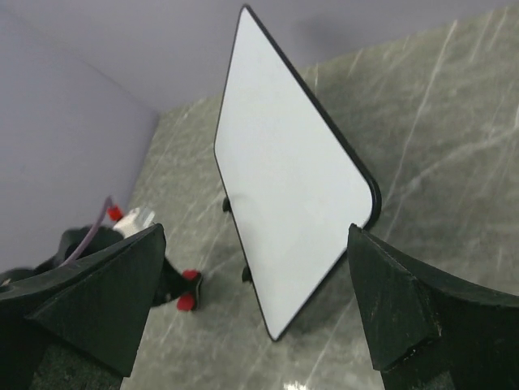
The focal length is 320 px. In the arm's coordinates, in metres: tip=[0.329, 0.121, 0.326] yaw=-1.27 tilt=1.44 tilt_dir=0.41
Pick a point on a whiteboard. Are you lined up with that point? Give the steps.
Whiteboard: at (283, 171)
Going straight down, the gripper lands at: (423, 319)
Gap right in the image ≈ -0.089 m
Gap up in the image ≈ 0.156 m
Image right, in the arm's axes = (cos(yaw), sin(yaw)) = (cos(-1.27), sin(-1.27)) = (0.296, -0.955)
Image up, in the arm's axes = (-sin(yaw), cos(yaw)) = (0.955, 0.296)
Move = gap right * image right + gap up * image up = -0.089 * (0.296, -0.955) + 0.156 * (0.955, 0.296) = (0.123, 0.131) m
Target = tip + move = (0.329, 0.121) + (0.123, 0.131) = (0.452, 0.252) m
Distance to move = sqrt(0.123^2 + 0.131^2) = 0.180 m
Lined up (within 0.02 m)? 0.180 >= 0.02, so no
